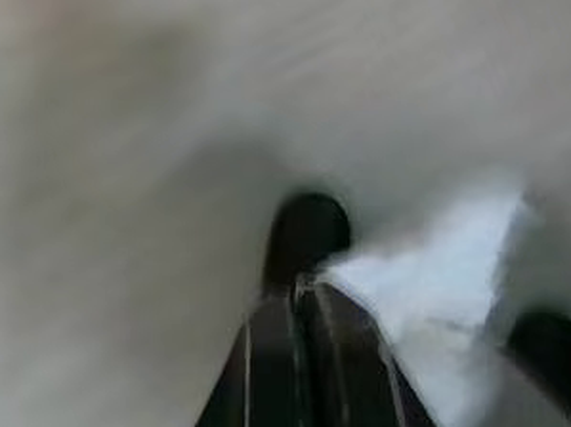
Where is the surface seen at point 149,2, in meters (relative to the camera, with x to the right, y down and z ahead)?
(-0.107, -0.167, 0.601)

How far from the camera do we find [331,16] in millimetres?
618

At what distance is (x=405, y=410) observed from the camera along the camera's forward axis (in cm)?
8.0

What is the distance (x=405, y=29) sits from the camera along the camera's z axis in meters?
0.624

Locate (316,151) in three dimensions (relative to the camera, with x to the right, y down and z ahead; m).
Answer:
(0.025, -0.050, 0.622)

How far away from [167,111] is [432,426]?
552 millimetres

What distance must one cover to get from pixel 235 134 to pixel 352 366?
0.544 m

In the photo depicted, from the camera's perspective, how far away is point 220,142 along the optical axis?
619 millimetres

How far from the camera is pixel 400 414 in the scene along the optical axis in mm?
79

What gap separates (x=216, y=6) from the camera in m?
0.608

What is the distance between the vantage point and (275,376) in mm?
84

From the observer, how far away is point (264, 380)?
8.4cm

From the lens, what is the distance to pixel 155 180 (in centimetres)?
61.7

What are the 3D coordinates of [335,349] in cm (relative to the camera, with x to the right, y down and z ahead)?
(0.5, 1.5, 8.5)
